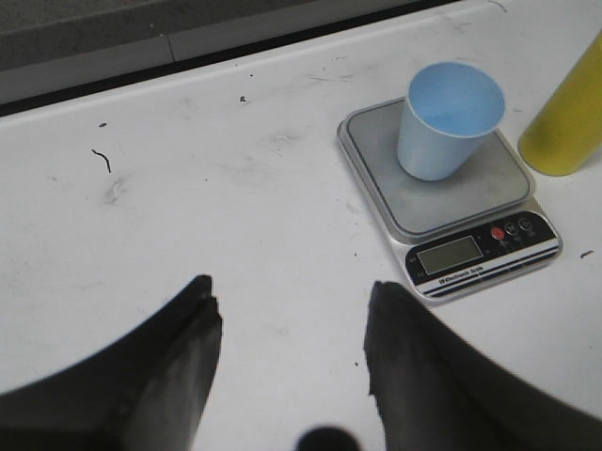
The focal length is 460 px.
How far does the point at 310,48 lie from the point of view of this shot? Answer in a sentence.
The z-distance from the camera to the point at 310,48 is 547 mm.

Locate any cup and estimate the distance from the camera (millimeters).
447,122, 397 mm

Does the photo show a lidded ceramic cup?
No

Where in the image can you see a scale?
451,194

